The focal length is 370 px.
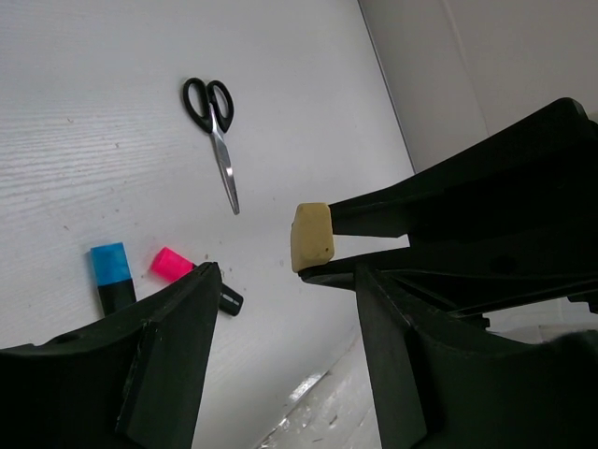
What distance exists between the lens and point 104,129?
0.328 metres

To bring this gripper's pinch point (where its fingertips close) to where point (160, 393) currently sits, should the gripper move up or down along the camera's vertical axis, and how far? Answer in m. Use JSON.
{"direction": "down", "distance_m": 0.023}

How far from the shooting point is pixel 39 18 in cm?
30.6

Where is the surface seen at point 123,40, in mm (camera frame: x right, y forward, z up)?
(-176, 357, 186)

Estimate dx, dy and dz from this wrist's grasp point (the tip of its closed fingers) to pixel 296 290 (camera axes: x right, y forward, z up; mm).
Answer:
(-1, 322, -62)

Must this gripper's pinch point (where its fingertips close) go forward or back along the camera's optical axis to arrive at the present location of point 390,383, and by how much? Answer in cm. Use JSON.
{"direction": "back", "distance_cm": 5.8}

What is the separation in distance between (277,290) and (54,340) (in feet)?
1.231

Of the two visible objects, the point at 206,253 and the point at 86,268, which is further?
the point at 206,253

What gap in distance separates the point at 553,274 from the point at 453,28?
77.1 centimetres

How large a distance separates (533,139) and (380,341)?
0.350ft

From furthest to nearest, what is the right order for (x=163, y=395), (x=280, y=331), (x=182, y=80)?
(x=280, y=331) > (x=182, y=80) > (x=163, y=395)

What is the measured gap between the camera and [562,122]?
14.0cm

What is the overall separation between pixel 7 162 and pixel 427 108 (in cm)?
77.0

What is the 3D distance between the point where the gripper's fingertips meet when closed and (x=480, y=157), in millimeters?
94

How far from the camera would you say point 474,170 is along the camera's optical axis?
153mm

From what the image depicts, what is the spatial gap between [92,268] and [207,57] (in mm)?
278

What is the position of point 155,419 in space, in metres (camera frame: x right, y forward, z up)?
(-0.034, 0.084, -0.044)

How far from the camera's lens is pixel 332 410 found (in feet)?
1.551

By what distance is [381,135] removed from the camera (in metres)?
0.726

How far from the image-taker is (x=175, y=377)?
9.6 centimetres

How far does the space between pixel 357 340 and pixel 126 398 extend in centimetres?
50.4

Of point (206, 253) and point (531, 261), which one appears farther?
point (206, 253)

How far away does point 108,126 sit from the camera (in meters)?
0.332

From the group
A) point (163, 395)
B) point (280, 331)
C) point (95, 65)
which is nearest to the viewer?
point (163, 395)

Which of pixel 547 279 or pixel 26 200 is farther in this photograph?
pixel 26 200

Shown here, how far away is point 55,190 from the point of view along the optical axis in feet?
0.955

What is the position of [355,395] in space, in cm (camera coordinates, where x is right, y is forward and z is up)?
(7.5, 51.0, -23.2)
